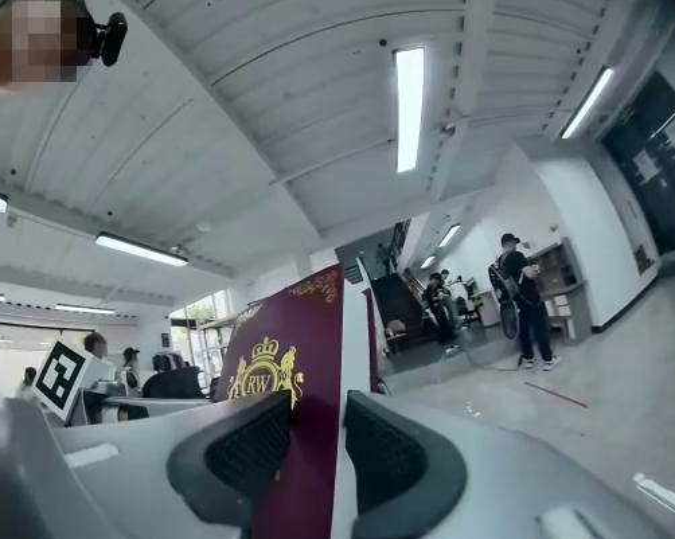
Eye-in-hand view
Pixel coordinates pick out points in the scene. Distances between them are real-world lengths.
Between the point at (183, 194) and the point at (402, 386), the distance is 381.7 cm.
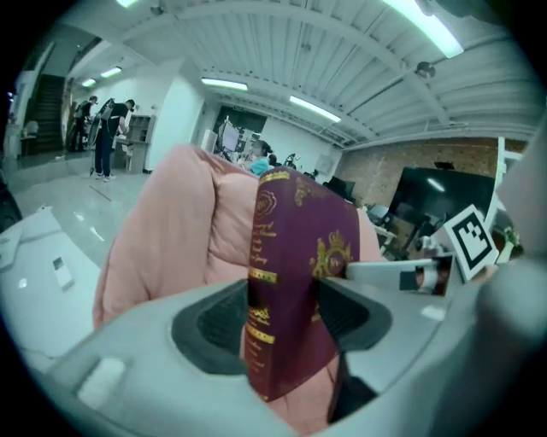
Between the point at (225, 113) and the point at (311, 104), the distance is 347.1 cm.
